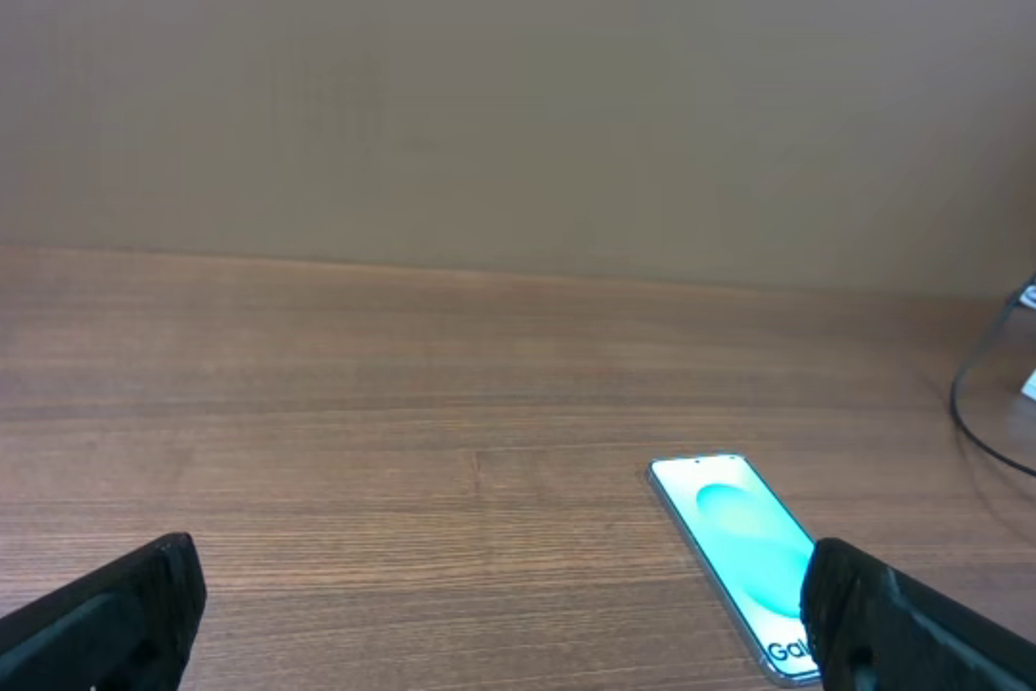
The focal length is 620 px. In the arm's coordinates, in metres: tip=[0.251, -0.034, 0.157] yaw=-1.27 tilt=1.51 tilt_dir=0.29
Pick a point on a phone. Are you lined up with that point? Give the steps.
Phone: pixel (753, 544)
Spot straight below the gripper: below the picture
Error right in the picture ≈ 0.155 m
Error up in the picture ≈ 0.176 m
Picture right, in the arm's axes = (cos(yaw), sin(yaw)) = (cos(-1.27), sin(-1.27)) = (0.296, -0.955)
Picture up, in the arm's axes = (-sin(yaw), cos(yaw)) = (0.955, 0.296)
Move = error right · picture right + error up · picture up = 0.155 · (0.296, -0.955) + 0.176 · (0.955, 0.296) = (0.214, -0.096) m
Goal = tip + move = (0.251, -0.034) + (0.214, -0.096) = (0.465, -0.130) m
Distance to move = √(0.214² + (-0.096)²) = 0.235 m
Lined up (within 0.02 m)? 0.235 ≥ 0.02, so no
